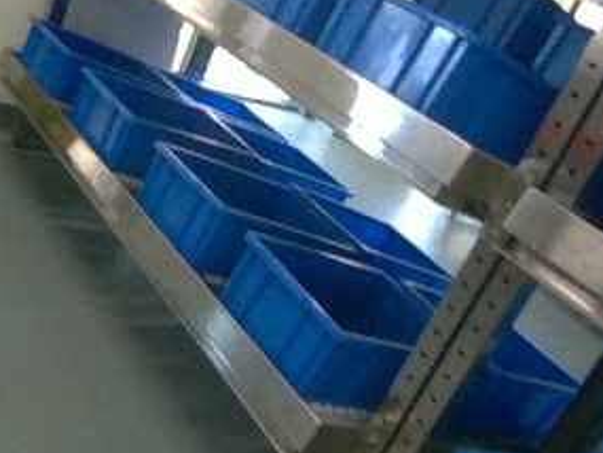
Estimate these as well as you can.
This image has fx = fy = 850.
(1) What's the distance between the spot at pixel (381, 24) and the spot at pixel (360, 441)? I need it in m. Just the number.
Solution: 0.76
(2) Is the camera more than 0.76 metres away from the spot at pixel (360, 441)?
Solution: yes
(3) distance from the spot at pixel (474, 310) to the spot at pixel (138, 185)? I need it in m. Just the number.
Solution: 1.04
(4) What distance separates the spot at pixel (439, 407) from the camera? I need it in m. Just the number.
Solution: 1.43
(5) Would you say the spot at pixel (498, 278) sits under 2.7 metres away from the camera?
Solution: yes
